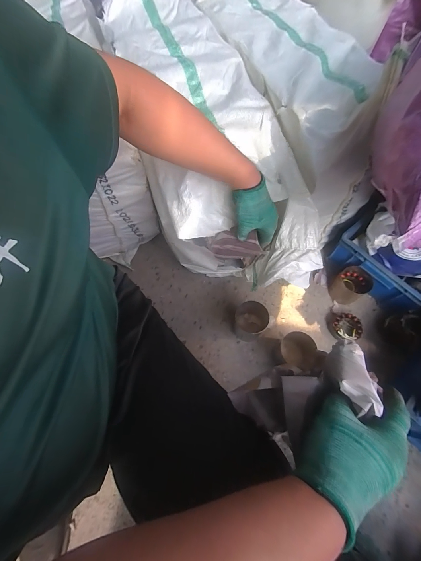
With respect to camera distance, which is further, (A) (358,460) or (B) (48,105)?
(A) (358,460)

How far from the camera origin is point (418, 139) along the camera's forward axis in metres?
0.249

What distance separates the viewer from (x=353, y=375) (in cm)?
27.0

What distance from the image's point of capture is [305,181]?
52.9cm

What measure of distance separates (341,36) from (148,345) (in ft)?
2.696

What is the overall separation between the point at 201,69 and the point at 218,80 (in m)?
0.048

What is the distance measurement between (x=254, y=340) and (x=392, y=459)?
545 millimetres

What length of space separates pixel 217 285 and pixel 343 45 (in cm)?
68.9

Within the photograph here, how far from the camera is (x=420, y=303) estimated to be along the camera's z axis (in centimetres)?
66.4

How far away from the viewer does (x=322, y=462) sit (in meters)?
0.225

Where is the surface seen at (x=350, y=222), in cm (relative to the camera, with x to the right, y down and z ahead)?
(45.8, -19.1, 80.7)

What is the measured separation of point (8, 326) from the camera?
0.589ft

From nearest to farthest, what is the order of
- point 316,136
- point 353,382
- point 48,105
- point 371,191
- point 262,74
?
point 48,105 < point 353,382 < point 316,136 < point 262,74 < point 371,191

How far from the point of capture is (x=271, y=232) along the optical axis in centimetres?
49.6

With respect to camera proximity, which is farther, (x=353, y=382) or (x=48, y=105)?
(x=353, y=382)

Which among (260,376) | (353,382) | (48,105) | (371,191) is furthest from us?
(371,191)

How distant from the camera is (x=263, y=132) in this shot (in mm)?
527

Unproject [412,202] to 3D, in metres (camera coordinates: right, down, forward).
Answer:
(0.183, -0.070, 0.222)

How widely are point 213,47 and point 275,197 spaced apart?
40.1 cm

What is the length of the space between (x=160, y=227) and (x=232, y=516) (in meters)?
0.783

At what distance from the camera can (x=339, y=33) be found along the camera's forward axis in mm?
595

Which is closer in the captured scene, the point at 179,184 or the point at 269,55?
the point at 179,184

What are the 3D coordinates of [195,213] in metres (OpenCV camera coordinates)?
(-0.031, -0.137, 0.505)
